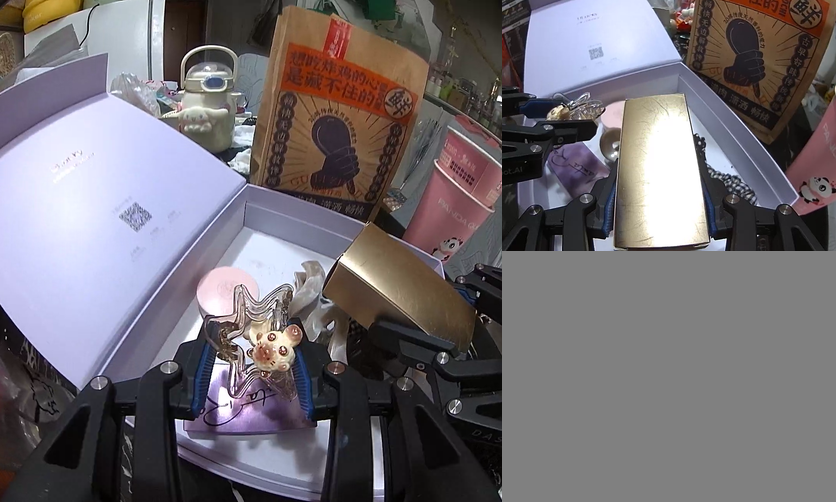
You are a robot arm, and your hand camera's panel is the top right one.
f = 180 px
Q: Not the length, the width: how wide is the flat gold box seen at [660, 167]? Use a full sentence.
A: Edge to edge, the flat gold box seen at [660, 167] spans 1.7 inches.
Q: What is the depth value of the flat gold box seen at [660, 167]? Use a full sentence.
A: In camera coordinates, the flat gold box seen at [660, 167] has a depth of 3.7 inches.
